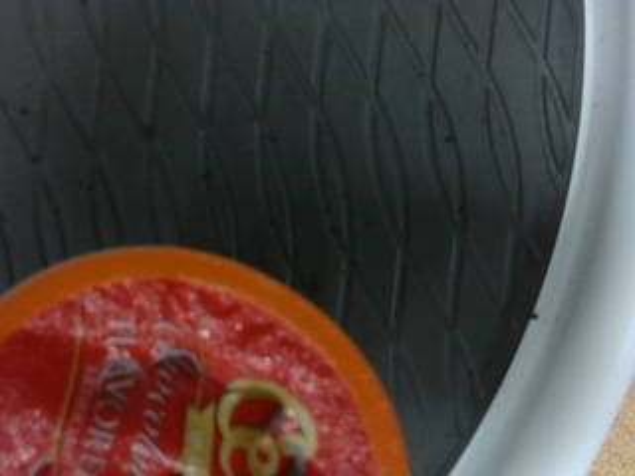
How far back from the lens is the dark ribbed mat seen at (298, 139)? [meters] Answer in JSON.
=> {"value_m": 0.11}
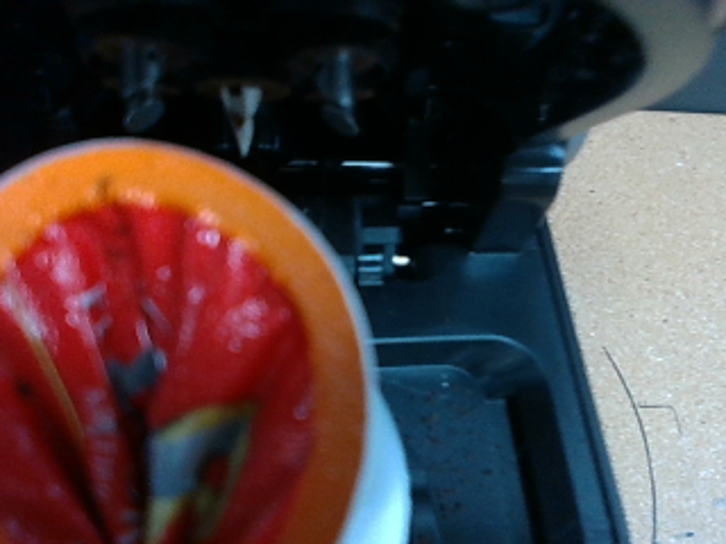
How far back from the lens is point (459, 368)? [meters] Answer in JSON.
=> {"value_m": 0.13}
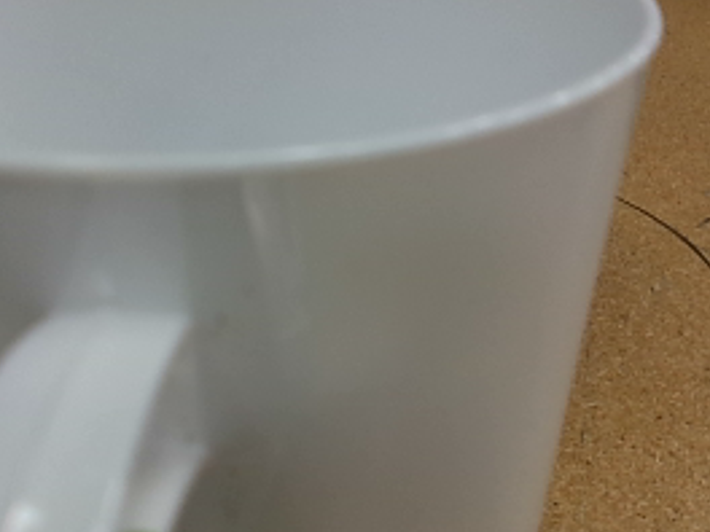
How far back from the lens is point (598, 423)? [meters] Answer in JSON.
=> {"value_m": 0.30}
